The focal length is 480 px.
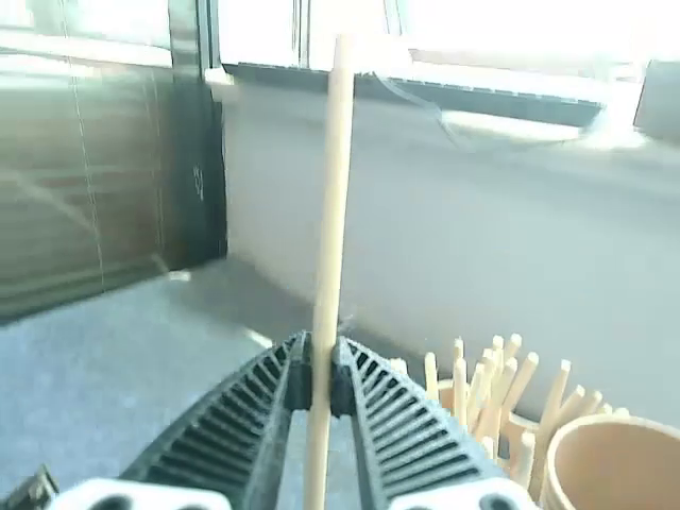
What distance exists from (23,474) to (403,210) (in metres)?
0.43

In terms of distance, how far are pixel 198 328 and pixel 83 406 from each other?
0.16 m

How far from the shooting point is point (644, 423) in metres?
0.21

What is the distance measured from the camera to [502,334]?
1.646 feet

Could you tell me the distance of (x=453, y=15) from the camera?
0.83 meters

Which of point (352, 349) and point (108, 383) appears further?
point (108, 383)

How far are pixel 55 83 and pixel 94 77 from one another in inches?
1.75

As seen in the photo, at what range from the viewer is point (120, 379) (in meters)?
0.50

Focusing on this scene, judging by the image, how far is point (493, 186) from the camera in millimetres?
462

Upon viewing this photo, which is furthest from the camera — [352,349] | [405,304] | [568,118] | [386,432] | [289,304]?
[289,304]

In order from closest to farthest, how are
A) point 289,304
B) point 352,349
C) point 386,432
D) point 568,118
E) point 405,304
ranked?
point 386,432 < point 352,349 < point 568,118 < point 405,304 < point 289,304

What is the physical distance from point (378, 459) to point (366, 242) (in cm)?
51.4

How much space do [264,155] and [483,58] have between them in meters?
0.42

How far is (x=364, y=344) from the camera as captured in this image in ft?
1.95

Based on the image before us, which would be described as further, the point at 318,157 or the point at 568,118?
the point at 318,157

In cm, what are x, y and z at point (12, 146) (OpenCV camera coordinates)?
(-40.3, -13.0, 56.8)

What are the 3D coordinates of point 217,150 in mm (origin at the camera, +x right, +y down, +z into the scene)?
(-207, -161, 735)

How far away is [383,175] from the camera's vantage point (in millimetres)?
549

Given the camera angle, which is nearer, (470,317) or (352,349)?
(352,349)

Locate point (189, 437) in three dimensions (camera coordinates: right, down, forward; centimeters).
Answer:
(-3.0, 3.4, 8.9)

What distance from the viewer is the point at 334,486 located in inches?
15.61

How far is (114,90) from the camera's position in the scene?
2.034 ft

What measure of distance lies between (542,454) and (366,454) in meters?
0.19
